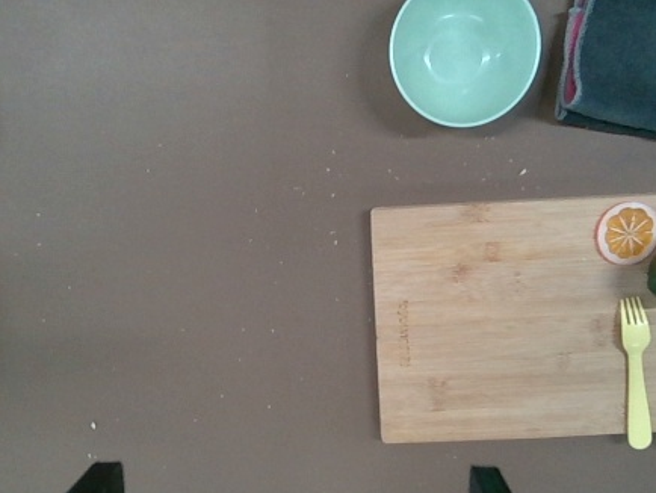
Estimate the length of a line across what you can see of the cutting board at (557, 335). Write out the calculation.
True span ~ 23.7 cm
Edges: (551, 200), (562, 436)
Apparent span = sqrt((562 - 551)**2 + (436 - 200)**2) = 236 px
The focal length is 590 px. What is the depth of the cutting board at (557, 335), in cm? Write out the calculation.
Distance from the camera = focal length * true span / apparent span = 590 * 23.7 / 236 = 59.2 cm
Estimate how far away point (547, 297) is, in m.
0.55
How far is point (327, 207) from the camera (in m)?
0.55
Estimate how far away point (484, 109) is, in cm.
48.9
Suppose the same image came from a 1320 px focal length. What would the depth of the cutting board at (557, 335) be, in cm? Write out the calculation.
Distance from the camera = focal length * true span / apparent span = 1320 * 23.7 / 236 = 132.6 cm
